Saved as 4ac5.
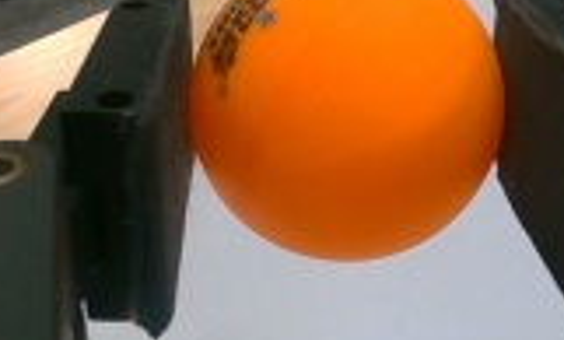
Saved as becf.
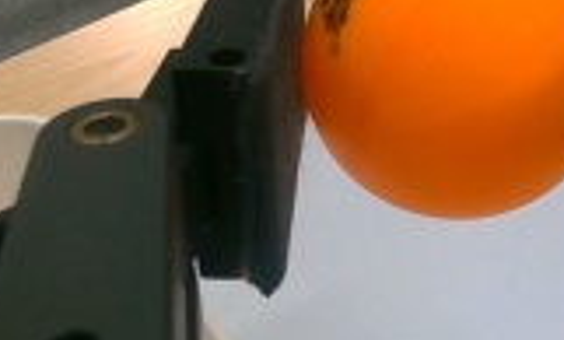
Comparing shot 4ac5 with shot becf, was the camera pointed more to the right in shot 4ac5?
Yes
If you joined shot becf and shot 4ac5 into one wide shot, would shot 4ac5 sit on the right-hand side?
Yes
